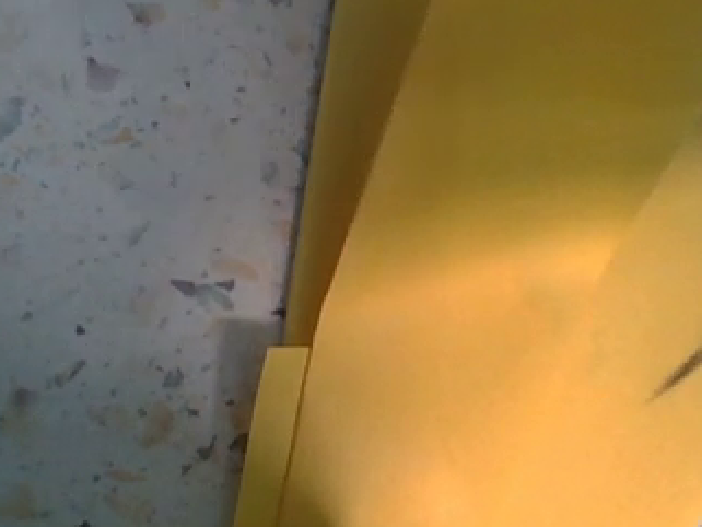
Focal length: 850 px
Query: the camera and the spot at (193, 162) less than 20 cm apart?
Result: yes
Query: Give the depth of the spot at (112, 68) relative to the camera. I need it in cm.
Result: around 7.8 cm
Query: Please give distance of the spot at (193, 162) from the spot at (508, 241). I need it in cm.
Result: around 4.0 cm
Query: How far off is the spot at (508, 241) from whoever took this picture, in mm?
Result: around 102 mm
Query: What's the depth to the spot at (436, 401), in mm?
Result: around 98 mm
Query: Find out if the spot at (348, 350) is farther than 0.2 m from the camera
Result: no
